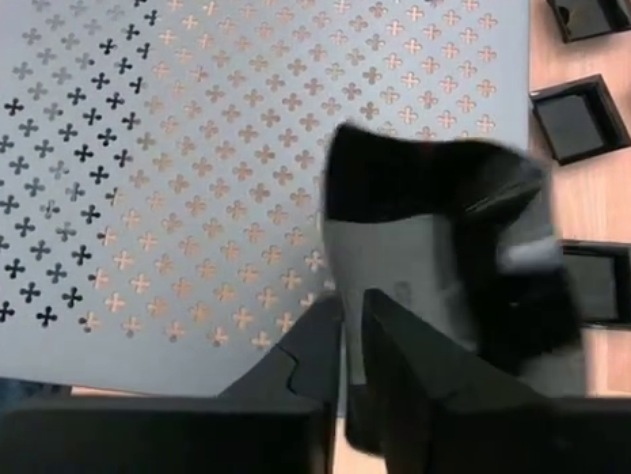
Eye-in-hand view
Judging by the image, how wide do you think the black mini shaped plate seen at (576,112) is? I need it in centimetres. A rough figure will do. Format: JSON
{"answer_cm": 6}
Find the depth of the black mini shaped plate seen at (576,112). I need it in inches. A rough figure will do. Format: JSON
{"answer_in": 14}
